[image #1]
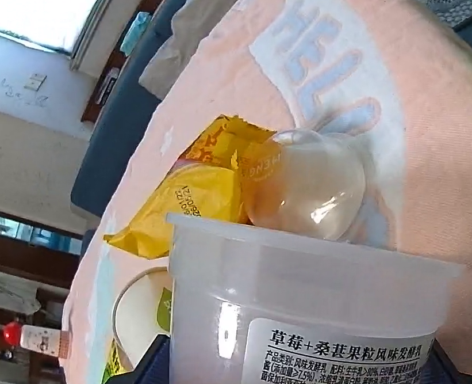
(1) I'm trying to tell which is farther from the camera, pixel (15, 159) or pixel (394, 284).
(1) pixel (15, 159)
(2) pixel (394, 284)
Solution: (1)
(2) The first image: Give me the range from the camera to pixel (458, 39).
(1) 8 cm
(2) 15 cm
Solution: (2)
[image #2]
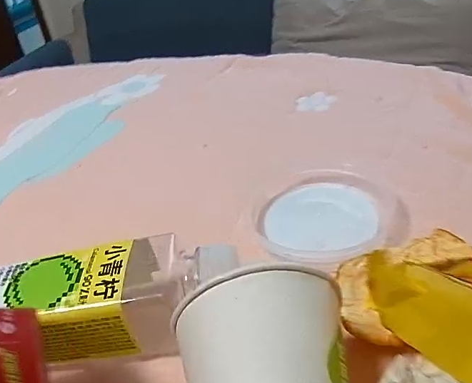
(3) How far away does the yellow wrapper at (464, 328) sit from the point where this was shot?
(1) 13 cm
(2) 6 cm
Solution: (1)
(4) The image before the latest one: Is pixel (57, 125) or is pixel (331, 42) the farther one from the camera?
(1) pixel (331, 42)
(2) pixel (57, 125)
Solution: (2)
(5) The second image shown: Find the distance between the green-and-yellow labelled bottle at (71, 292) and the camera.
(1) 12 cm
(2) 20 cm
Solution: (2)
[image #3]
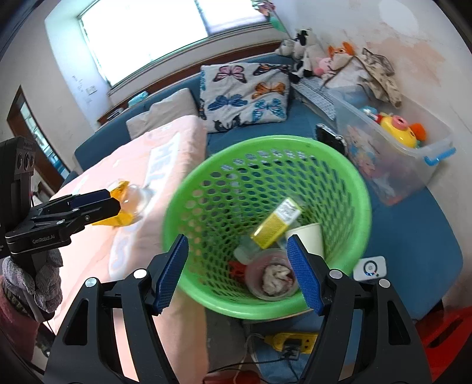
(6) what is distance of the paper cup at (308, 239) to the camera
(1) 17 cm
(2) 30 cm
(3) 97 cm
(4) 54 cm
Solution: (2)
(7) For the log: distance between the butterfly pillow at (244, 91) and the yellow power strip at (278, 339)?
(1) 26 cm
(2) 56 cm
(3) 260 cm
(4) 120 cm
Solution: (4)
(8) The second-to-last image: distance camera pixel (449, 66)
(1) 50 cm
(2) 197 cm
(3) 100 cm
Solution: (3)
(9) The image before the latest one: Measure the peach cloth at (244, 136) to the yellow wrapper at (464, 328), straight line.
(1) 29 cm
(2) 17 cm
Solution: (1)
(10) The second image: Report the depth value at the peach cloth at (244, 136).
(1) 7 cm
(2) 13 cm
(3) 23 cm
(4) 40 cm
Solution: (4)
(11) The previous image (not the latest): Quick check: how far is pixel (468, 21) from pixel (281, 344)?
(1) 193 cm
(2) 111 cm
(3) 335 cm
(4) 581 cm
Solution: (2)
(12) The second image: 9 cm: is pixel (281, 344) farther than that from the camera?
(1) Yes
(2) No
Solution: (1)
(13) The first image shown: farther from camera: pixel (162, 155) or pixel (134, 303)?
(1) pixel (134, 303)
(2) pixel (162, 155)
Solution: (2)
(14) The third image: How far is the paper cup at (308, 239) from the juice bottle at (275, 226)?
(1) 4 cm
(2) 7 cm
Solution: (2)
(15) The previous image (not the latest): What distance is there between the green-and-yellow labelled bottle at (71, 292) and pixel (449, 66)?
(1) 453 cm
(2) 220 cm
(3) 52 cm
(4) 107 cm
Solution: (4)
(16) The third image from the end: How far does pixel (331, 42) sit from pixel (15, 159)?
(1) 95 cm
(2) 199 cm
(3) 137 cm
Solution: (2)
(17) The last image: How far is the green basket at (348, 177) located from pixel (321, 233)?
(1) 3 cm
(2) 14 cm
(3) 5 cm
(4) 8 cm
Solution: (2)
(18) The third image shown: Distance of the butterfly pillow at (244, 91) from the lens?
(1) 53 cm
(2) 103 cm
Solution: (2)
